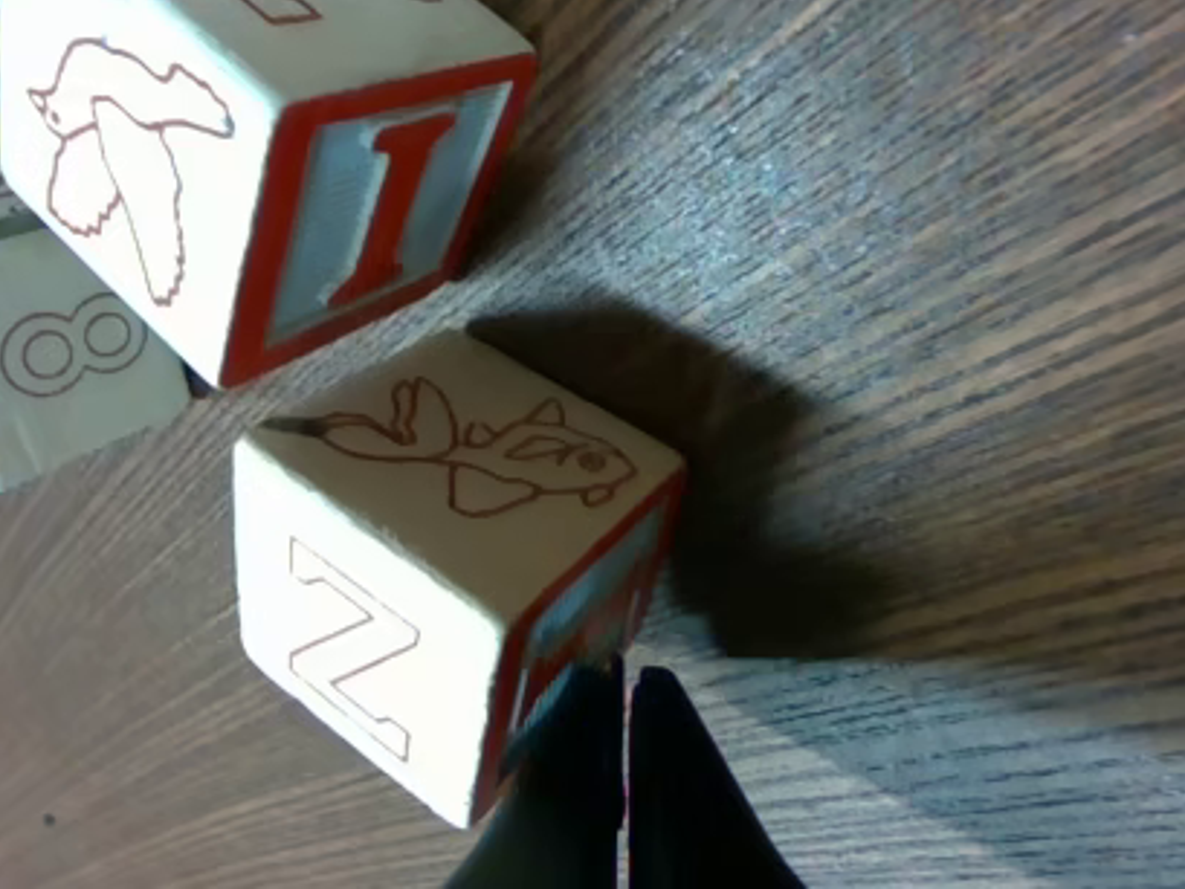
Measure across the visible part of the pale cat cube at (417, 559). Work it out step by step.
Physical size ≈ 3.7 cm
Endpoints: (303, 701), (558, 386)
Size in the image = √((558 − 303)² + (701 − 386)²) = 405 px
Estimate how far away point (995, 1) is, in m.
0.063
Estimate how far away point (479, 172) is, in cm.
8.9
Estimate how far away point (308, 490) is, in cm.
7.3
